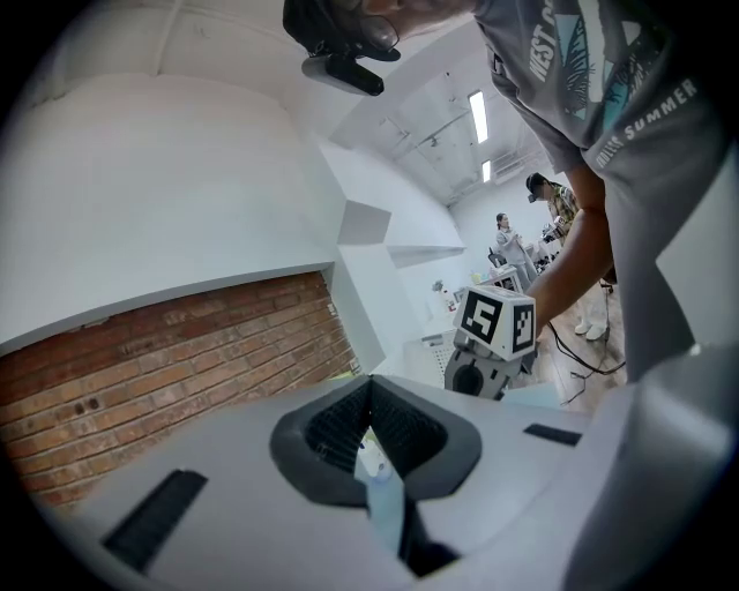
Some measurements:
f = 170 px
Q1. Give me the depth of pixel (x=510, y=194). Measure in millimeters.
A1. 3418 mm

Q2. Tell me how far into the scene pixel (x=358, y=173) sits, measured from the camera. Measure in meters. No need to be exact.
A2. 0.88 m

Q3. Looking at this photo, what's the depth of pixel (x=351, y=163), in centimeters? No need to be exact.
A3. 87 cm

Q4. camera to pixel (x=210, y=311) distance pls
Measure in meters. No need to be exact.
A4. 0.49 m

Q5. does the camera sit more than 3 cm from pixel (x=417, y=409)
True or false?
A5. True

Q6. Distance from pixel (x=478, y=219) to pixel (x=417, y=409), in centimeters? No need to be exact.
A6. 529 cm

